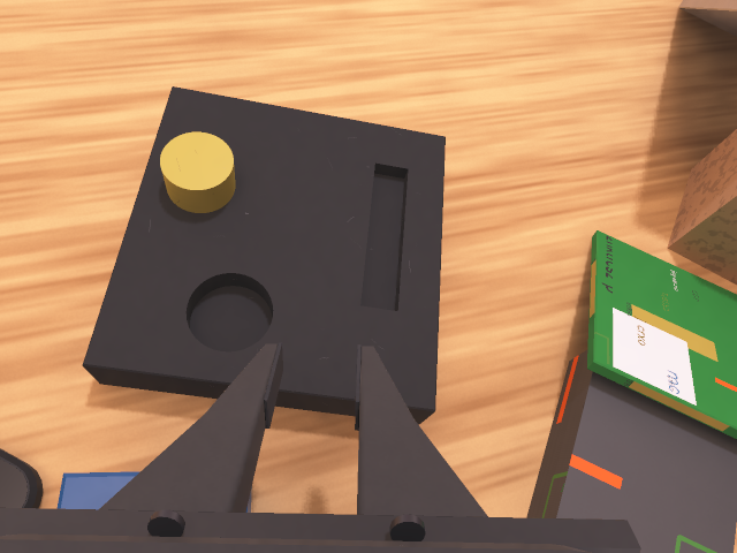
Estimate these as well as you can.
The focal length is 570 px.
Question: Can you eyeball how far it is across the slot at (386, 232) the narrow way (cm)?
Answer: 1.3 centimetres

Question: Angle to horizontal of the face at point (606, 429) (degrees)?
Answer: 0 deg

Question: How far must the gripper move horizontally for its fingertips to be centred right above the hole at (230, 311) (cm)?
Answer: 3.8 centimetres

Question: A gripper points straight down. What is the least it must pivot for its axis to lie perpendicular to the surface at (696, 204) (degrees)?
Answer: 90 deg

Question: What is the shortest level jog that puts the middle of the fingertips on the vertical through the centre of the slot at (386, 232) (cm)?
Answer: 6.6 centimetres

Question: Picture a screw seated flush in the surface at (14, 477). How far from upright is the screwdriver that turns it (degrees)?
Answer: 0 deg

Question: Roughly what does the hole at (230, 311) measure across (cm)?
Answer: 2.7 centimetres

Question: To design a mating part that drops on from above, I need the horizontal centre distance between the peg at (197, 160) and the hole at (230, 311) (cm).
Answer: 4.9 centimetres

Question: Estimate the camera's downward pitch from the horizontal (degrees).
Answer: 63 deg

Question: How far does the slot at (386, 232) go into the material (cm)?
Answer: 0.6 centimetres

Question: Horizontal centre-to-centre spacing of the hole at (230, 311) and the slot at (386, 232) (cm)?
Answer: 6.1 centimetres

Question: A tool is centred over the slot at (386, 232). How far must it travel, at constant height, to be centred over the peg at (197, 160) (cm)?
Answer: 6.7 centimetres

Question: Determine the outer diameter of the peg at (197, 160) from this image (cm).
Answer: 2.3 centimetres

